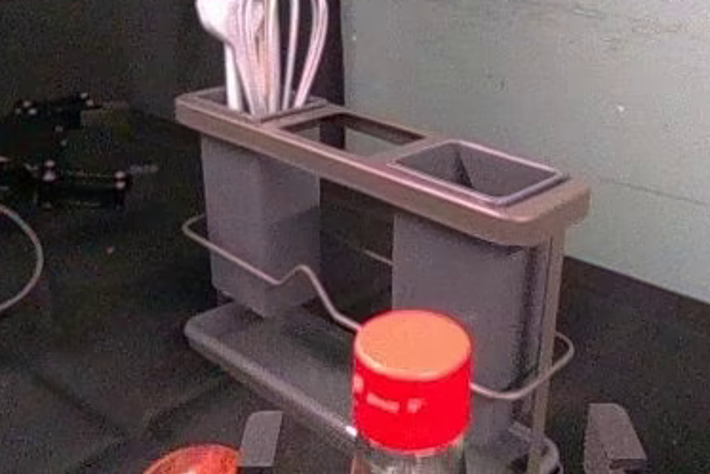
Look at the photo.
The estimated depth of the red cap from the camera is 17.7 centimeters.
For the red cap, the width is 2.7 centimeters.
